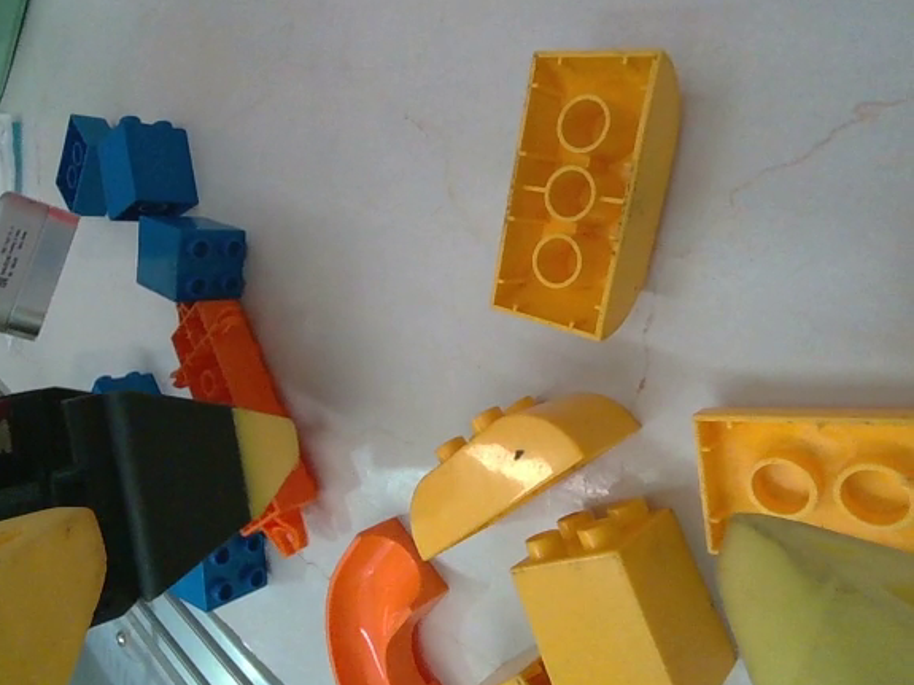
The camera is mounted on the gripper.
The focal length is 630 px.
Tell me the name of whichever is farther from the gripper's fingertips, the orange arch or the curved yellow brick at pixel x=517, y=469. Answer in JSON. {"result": "orange arch"}
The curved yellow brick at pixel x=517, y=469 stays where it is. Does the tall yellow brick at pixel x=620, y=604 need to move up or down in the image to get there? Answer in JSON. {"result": "up"}
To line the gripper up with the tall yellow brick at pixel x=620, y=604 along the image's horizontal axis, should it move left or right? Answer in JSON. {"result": "right"}
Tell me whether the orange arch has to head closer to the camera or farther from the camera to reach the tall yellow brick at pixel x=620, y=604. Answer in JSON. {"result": "closer"}
